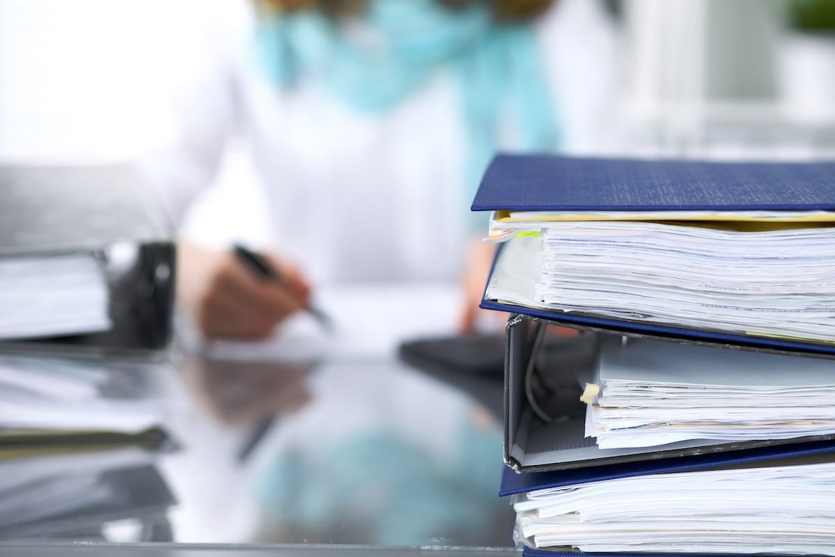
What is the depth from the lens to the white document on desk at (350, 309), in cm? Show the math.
Opposite edges: (206, 351), (460, 290)
Actual size parallel to the image plane ≈ 28.2 cm
Size in the image = √((460 − 206)² + (351 − 290)²) = 261 px
Focal length ≈ 1990 px
Distance from the camera = focal length × actual size ÷ size in the image = 1990 × 28.2 ÷ 261 = 215.0 cm
